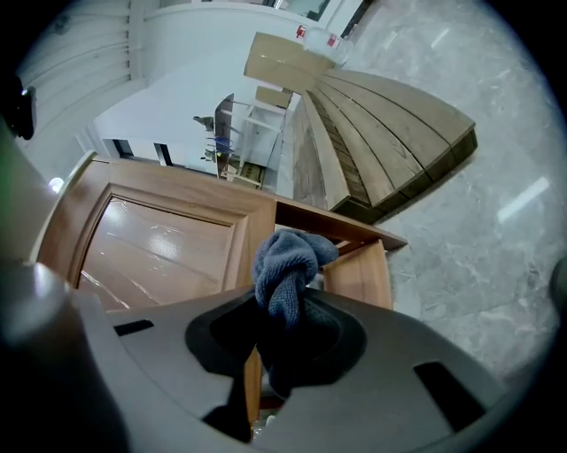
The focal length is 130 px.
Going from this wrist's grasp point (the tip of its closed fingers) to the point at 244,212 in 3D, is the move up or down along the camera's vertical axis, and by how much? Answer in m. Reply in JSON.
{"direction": "up", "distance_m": 0.064}

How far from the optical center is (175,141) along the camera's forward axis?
2.03 m

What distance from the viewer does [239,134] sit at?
5.602 feet

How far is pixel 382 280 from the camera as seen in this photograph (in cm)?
23.6

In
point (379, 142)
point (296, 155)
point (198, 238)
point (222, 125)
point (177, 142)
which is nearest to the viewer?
point (198, 238)

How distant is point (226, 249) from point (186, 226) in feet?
0.18

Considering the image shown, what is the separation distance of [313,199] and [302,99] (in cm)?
148.1

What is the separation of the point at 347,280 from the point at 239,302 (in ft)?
1.14

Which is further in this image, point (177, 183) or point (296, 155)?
point (296, 155)

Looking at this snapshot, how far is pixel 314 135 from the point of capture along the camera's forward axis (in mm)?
623

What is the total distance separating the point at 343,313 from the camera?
0.207 ft

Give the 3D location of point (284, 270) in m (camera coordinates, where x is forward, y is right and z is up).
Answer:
(0.083, 0.003, -0.031)

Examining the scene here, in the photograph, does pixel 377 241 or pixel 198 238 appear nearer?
pixel 198 238

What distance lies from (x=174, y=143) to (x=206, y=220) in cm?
325.5

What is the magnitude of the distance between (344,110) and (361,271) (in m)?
0.79

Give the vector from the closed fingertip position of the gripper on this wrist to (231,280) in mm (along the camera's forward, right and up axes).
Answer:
(16, -42, -5)

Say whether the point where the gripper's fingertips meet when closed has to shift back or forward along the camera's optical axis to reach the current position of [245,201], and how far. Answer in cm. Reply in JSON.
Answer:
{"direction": "forward", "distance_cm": 5.9}

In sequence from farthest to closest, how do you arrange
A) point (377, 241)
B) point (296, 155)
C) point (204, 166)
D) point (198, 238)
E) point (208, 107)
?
1. point (204, 166)
2. point (208, 107)
3. point (296, 155)
4. point (377, 241)
5. point (198, 238)

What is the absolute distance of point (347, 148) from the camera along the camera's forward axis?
50.1 cm

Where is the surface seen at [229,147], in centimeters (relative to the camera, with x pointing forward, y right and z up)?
(152.2, -66.2, 95.4)

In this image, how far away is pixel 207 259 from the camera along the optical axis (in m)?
0.13

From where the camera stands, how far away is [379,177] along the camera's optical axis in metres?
0.33

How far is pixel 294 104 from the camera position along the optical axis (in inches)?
57.52

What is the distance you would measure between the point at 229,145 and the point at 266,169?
88.7cm

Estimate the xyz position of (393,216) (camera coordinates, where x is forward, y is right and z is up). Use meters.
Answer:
(0.356, 0.364, 0.017)

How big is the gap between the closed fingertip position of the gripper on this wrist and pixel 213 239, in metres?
0.08

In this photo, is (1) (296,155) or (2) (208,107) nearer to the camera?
(1) (296,155)
